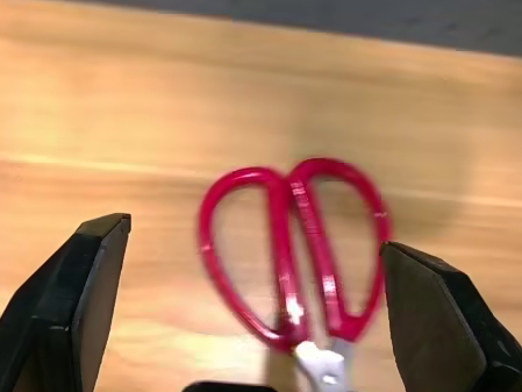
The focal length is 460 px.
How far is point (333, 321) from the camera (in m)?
0.19
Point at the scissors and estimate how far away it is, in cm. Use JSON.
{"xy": [291, 192], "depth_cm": 21.3}
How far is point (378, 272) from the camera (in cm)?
20.3
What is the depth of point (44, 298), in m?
0.08
